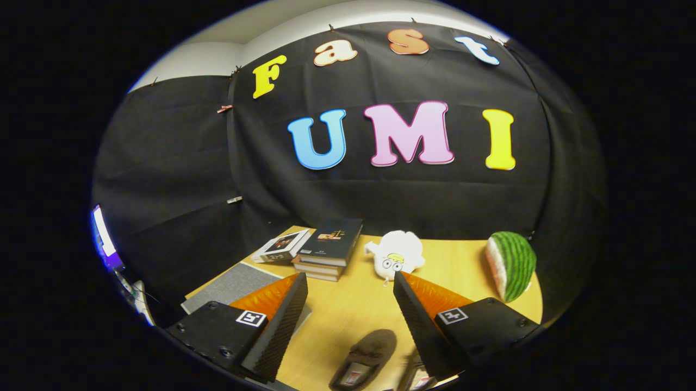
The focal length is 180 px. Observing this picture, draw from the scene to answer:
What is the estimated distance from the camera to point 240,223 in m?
1.032

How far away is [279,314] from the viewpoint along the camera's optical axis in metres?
0.078

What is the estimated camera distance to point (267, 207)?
3.310 ft

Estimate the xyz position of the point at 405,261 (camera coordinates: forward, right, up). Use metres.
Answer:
(0.472, 0.153, -0.195)

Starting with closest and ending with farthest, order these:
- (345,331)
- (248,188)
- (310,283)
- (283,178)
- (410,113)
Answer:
(345,331), (310,283), (410,113), (283,178), (248,188)

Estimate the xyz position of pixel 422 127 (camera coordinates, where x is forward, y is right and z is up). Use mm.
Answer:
(609, 274, 340)

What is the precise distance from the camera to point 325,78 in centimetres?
62.9

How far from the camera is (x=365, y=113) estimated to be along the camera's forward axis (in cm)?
65.6

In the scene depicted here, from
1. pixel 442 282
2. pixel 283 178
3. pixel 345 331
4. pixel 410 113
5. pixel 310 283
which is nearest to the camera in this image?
pixel 345 331

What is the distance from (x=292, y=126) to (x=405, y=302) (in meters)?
0.920

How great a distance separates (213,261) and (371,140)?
119.8 centimetres

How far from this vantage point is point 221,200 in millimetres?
914

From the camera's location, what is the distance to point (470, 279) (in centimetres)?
40.9

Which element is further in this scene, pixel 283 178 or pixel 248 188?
pixel 248 188

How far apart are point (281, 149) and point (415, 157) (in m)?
0.666

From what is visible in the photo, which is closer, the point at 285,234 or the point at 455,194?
the point at 455,194

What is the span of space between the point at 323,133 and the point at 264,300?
79.4 centimetres

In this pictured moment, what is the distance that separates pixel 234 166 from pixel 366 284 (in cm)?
110.3

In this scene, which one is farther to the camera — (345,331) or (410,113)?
(410,113)

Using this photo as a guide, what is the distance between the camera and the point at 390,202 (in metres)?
0.779

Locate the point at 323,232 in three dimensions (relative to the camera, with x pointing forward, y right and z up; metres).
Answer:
(0.635, -0.107, -0.126)

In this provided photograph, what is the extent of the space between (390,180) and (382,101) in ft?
1.282

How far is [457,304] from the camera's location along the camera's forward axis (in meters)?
0.081
